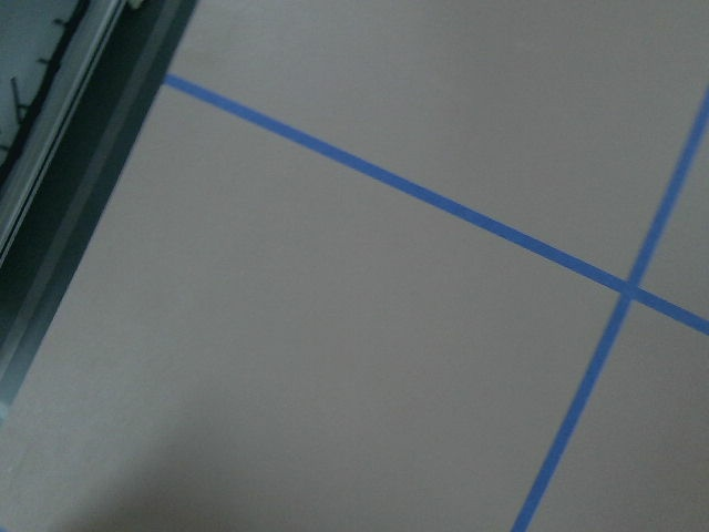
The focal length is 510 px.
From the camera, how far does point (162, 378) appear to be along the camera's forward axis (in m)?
0.40

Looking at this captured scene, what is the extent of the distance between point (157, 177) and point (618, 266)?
36.3cm

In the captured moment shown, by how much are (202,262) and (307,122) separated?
0.14 meters

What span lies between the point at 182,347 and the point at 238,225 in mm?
105

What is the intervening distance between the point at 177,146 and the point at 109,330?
155 millimetres

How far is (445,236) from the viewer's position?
0.40m

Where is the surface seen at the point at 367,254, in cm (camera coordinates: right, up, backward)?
(1.0, 1.1, -39.8)

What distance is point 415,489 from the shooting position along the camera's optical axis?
0.39 m

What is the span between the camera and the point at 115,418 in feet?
1.32

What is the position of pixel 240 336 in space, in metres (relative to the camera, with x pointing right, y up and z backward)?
(-0.089, -0.053, -0.401)

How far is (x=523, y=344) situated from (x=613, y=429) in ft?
0.30

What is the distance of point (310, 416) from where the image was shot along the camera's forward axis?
1.302 ft

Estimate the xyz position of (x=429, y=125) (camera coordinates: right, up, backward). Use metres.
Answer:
(0.058, 0.110, -0.399)

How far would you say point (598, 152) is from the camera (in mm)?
392

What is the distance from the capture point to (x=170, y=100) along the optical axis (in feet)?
1.34

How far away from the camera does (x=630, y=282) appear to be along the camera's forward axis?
15.31 inches

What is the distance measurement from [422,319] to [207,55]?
0.27 metres

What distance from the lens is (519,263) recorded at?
0.39 metres
